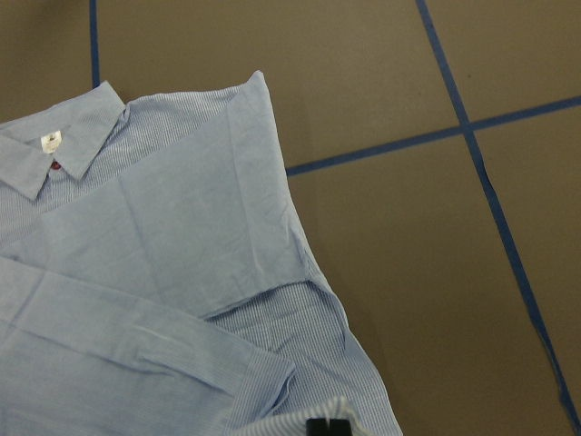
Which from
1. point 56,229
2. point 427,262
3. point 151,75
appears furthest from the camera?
point 151,75

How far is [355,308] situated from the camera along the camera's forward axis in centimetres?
39.0

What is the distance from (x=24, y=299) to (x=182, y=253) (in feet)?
0.574

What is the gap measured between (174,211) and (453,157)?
28.8 centimetres

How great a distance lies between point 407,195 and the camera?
414 millimetres

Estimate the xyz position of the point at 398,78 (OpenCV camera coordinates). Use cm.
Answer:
(11.6, -15.0, 45.5)

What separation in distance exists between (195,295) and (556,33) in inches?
18.23

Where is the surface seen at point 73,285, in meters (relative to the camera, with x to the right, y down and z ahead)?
(-0.222, 0.070, 0.428)

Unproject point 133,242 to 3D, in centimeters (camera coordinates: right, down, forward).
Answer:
(-16.0, 2.7, 42.7)

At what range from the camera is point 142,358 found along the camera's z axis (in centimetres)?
40.0

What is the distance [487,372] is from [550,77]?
0.302 metres

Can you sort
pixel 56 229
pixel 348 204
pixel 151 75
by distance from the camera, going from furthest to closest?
1. pixel 151 75
2. pixel 56 229
3. pixel 348 204

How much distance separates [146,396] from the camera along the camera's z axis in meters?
0.390

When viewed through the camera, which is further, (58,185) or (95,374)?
(58,185)

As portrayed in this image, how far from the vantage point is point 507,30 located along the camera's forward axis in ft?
1.489

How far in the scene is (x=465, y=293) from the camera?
37.9cm

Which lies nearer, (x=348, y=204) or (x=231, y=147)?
(x=348, y=204)

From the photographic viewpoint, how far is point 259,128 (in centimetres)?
44.5

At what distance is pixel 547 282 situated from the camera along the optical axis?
37.2 cm

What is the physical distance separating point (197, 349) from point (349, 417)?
263 mm

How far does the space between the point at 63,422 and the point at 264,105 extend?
0.367 m

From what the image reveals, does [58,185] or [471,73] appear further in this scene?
[58,185]

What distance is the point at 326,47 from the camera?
0.480 meters
